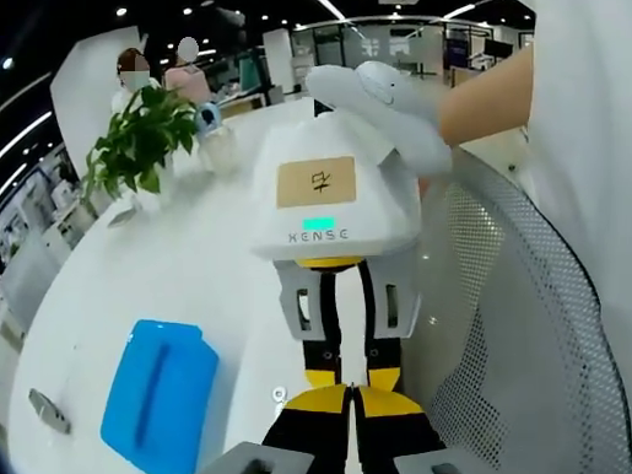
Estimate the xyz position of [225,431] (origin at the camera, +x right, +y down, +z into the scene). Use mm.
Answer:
(-100, 189, 194)

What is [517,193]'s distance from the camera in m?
0.147

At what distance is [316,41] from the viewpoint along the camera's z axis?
4.049m

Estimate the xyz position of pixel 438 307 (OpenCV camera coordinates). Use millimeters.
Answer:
(119, 69, 225)

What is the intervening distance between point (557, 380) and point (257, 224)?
192 mm

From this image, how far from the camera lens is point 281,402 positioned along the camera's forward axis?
0.694ft

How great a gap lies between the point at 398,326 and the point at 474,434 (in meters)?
0.139

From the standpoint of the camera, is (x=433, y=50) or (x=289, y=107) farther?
(x=433, y=50)

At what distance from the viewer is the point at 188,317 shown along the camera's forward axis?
1.055 ft

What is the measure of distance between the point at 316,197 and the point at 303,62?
18.531 ft

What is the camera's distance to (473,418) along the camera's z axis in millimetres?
147

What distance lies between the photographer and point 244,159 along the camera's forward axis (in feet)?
2.452

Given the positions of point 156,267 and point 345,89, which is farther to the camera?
point 156,267

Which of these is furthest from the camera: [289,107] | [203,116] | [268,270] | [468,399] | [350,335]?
[289,107]

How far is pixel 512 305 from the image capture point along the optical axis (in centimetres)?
14.4

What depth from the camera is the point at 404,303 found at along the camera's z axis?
138 millimetres

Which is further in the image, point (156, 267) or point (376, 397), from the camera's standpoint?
point (156, 267)

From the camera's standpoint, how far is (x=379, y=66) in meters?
0.066

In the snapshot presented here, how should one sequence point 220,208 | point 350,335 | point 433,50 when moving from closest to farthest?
point 350,335 < point 220,208 < point 433,50

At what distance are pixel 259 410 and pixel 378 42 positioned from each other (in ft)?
17.687

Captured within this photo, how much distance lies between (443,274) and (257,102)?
2.475m

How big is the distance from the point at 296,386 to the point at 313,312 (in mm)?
123

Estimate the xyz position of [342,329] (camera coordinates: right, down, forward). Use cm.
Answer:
(2.7, 9.8, 26.1)
